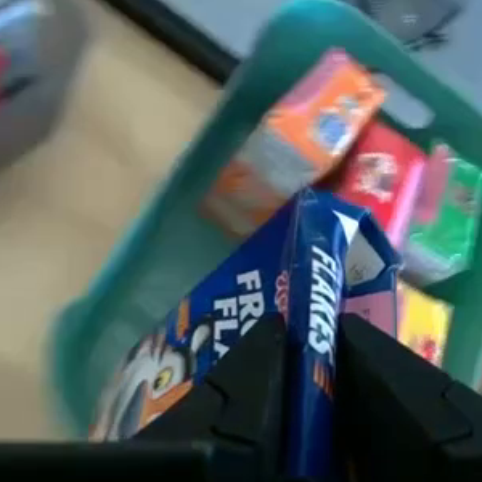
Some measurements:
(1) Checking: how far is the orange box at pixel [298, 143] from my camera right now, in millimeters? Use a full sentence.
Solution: The camera sees the orange box at pixel [298, 143] at a depth of 257 millimeters.
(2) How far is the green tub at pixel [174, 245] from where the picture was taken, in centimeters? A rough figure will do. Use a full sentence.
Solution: From the lens, the green tub at pixel [174, 245] is about 34 centimeters away.
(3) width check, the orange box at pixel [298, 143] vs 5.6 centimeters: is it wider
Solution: nope
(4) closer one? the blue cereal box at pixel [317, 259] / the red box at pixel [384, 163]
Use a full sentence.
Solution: Between the blue cereal box at pixel [317, 259] and the red box at pixel [384, 163], the one more in the foreground is the blue cereal box.
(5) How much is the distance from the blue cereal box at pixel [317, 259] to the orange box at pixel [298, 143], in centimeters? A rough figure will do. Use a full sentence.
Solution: Measured point to point, the blue cereal box at pixel [317, 259] and the orange box at pixel [298, 143] are 16 centimeters apart.
